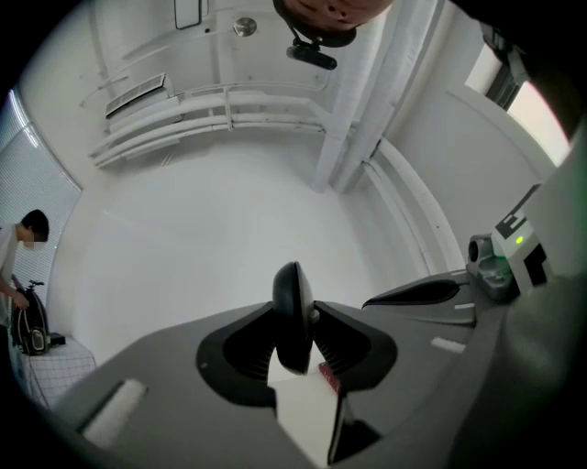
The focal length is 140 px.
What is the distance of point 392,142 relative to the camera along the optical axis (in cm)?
82.0

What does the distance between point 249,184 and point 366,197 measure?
3.570ft

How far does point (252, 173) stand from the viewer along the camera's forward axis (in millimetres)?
1165

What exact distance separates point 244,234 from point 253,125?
3.626 ft

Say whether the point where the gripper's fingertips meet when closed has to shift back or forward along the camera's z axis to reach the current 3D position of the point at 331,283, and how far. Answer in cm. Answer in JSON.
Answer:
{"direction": "forward", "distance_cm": 71.0}

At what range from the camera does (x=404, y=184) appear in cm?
79.1

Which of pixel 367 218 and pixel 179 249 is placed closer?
pixel 179 249

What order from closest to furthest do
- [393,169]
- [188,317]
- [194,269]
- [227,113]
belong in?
[188,317], [194,269], [393,169], [227,113]

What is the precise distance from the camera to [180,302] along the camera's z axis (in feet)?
2.089

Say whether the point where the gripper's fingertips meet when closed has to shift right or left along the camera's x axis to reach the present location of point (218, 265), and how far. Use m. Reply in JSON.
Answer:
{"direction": "left", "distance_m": 0.466}

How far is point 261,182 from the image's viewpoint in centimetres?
112.2

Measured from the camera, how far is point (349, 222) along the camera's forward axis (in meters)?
1.056

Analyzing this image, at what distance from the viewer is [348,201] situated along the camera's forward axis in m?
1.156

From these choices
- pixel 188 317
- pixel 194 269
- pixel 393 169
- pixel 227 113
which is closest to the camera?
pixel 188 317

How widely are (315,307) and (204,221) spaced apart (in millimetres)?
1048

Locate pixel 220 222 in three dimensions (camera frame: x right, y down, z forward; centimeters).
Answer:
(-51.4, -8.4, 91.0)

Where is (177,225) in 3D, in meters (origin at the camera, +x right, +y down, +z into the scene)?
(-0.858, -0.061, 0.850)

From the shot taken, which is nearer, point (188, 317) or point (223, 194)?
point (188, 317)

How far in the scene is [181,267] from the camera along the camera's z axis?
0.731m

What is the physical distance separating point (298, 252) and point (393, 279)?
0.744 meters

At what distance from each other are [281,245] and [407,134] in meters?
1.214

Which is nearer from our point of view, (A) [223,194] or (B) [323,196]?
(A) [223,194]

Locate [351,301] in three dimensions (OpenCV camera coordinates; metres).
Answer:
(0.365, 0.426, 0.779)

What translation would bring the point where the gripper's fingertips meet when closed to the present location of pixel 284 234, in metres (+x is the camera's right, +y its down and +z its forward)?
(-0.066, -0.053, 0.821)

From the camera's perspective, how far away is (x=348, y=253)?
36.60 inches

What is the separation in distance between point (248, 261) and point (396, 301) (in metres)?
0.809

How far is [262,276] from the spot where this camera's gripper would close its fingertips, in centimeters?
73.2
